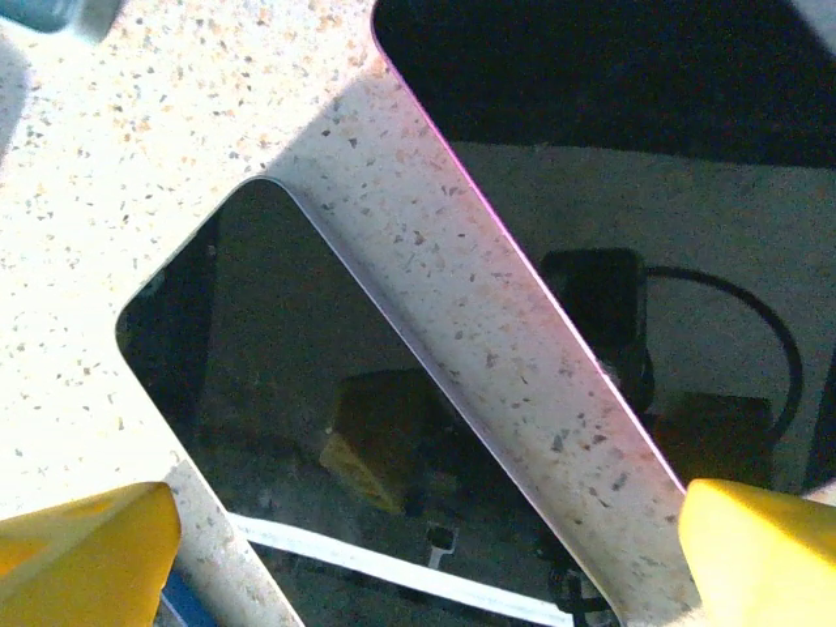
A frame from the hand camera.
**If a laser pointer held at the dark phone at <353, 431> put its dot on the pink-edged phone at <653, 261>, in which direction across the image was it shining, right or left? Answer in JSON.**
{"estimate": "right"}

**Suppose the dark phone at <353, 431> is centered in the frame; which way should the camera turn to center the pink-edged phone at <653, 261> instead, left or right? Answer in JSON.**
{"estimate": "right"}

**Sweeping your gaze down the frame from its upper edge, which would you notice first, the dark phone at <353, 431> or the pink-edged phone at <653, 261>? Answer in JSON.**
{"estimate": "the pink-edged phone"}

